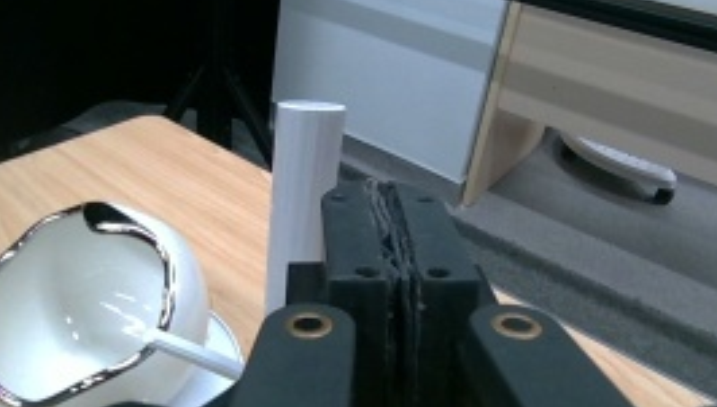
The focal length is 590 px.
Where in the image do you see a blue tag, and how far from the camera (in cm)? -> Blue tag not found
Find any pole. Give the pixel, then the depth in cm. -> (305,195), 18 centimeters
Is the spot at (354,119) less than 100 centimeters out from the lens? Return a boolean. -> False
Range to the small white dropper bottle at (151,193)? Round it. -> Not in view
